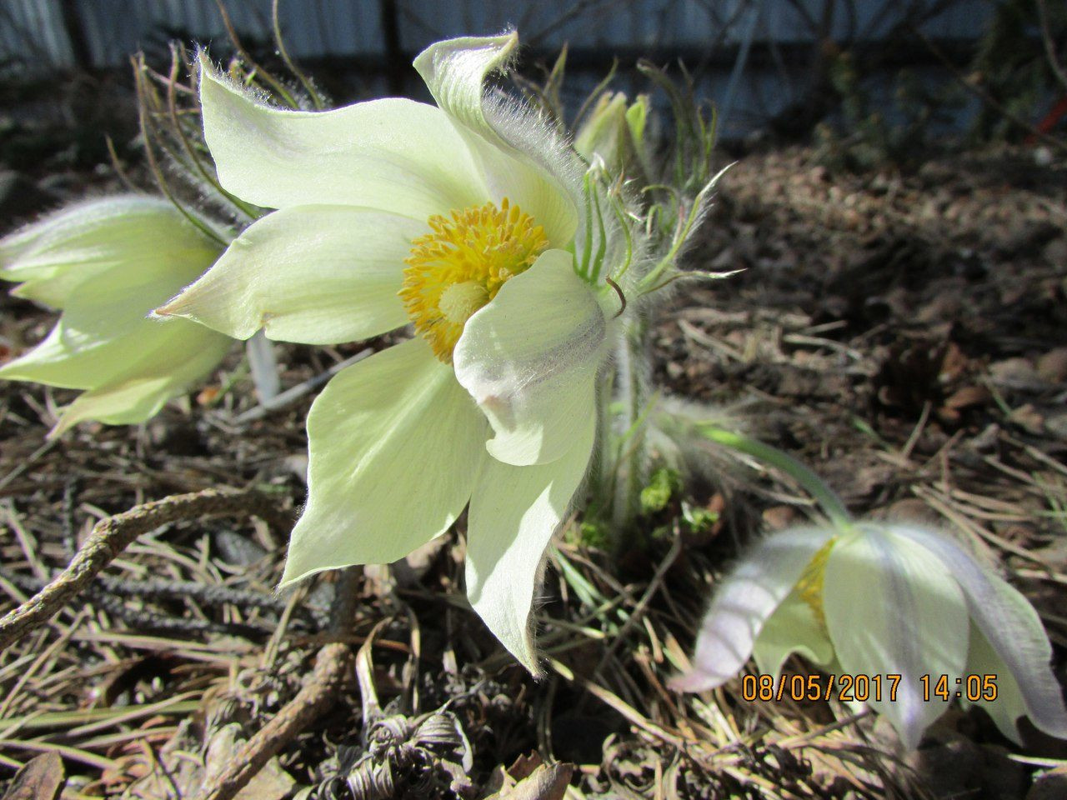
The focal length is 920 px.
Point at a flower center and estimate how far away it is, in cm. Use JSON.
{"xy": [464, 267], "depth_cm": 10.4}
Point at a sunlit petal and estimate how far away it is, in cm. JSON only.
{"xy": [307, 277], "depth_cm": 10.5}
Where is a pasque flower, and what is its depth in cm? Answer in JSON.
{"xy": [462, 293], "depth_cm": 10.2}
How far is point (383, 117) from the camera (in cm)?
9.9
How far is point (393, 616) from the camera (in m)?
0.128
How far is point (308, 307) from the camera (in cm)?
10.6
